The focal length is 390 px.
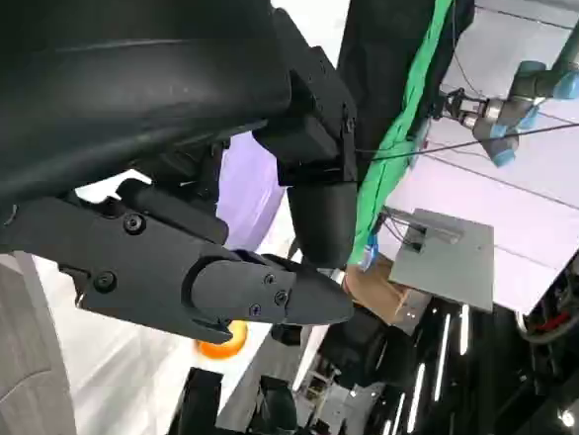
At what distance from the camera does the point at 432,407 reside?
513.9 cm

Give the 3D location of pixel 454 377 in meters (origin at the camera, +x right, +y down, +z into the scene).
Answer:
(2.250, 2.194, 5.262)

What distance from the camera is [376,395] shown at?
5.850 meters

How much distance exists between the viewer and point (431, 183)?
2289 mm

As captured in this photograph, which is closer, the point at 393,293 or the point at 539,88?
the point at 539,88

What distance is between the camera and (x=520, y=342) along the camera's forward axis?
456.6 cm

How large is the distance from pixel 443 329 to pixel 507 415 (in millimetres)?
1943

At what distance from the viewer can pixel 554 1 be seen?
1360 mm

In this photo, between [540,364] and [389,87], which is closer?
[389,87]

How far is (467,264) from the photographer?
144.5 cm

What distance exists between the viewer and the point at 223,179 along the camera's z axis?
1.236 ft

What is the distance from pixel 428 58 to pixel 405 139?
0.848ft

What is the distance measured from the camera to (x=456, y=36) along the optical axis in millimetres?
1102

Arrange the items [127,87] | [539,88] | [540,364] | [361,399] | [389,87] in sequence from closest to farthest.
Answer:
[127,87] → [389,87] → [539,88] → [540,364] → [361,399]

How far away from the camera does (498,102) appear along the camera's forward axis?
3.751ft

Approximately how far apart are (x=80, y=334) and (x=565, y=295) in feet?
16.319

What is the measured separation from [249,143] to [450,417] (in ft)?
19.187

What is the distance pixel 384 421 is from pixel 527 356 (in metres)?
2.369

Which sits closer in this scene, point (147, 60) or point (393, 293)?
point (147, 60)

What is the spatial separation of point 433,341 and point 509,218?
440.9 cm

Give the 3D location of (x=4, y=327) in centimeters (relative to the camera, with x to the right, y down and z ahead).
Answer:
(-82.2, 31.9, 112.9)

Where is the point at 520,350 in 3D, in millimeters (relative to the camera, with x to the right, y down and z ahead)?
(2716, 1573, 4499)

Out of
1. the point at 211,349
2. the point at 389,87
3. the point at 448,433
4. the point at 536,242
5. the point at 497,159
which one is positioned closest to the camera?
the point at 211,349
